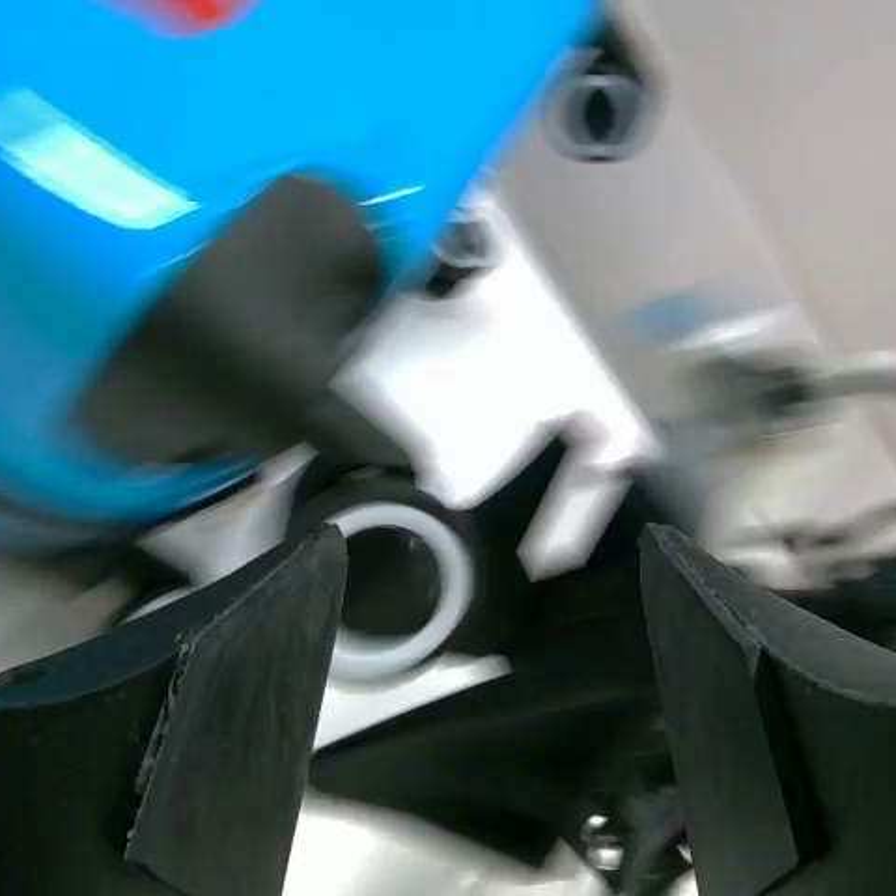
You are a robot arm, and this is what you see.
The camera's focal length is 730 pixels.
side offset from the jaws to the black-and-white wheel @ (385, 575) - Left: 4 centimetres.
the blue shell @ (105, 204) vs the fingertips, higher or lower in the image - Higher.
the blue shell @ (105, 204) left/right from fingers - Left: 8 centimetres.
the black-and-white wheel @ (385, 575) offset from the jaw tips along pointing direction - 5 centimetres.
